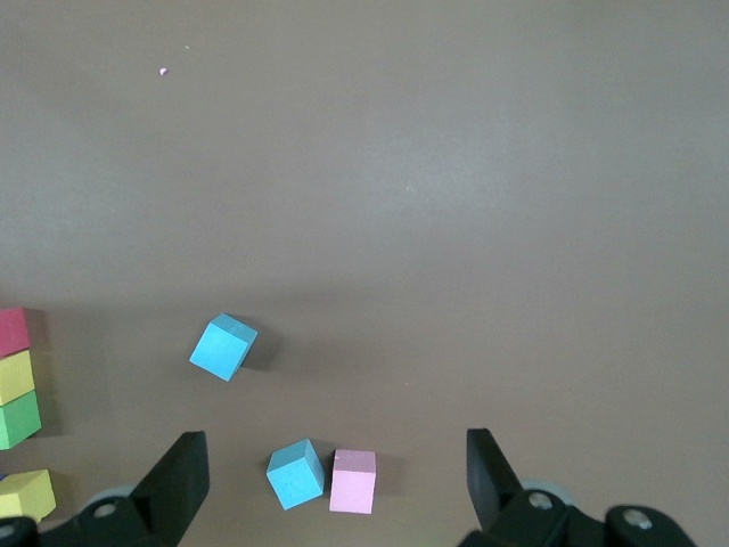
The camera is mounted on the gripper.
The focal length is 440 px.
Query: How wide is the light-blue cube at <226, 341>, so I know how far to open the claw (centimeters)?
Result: 6.1 cm.
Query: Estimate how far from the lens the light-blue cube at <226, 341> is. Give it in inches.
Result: 22.8 in.
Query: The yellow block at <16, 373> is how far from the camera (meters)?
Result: 0.607 m.
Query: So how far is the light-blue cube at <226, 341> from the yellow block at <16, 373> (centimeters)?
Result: 30.8 cm.
